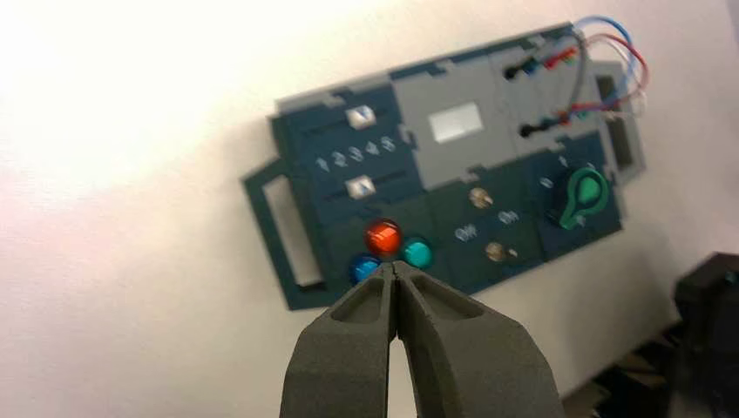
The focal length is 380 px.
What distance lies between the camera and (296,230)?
0.368 meters

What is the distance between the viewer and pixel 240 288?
389 mm

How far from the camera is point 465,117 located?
349 mm

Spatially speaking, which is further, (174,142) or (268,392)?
(268,392)

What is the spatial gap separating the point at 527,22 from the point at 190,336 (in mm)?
522

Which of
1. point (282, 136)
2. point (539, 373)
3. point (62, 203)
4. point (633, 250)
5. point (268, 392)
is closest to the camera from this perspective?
point (539, 373)

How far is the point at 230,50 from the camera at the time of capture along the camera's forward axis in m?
0.375

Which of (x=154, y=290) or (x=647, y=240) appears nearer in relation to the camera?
(x=154, y=290)

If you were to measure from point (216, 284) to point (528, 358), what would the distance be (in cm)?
36.6

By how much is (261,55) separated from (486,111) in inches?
9.06

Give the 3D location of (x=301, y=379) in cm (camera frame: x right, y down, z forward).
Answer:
(-1.2, 3.1, 6.9)

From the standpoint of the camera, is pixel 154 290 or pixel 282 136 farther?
pixel 154 290

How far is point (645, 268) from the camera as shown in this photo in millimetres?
503

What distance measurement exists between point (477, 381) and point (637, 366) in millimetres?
590

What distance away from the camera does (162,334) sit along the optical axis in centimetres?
37.4

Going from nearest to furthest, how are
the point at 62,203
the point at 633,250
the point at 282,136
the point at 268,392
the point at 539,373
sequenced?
the point at 539,373 < the point at 282,136 < the point at 62,203 < the point at 268,392 < the point at 633,250

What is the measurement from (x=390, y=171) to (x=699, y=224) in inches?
19.19

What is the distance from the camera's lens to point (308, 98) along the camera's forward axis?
31.4 cm

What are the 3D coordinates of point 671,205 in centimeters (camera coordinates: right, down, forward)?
(41.6, -0.7, 51.2)

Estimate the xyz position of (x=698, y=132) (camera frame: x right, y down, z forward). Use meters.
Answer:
(0.461, -0.109, 0.522)

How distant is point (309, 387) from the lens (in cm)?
6.9

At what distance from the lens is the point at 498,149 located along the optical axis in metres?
0.357

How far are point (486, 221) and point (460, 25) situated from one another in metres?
0.236
